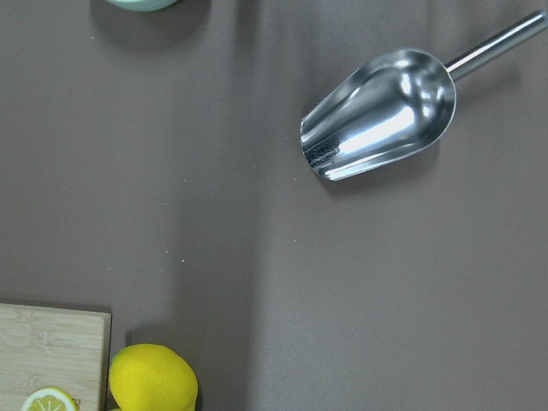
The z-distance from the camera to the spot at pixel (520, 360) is 38.5cm.
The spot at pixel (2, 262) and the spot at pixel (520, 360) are 54.6cm apart.
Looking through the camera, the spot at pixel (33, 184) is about 43.4cm away.
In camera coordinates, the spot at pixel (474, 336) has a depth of 39.0cm.
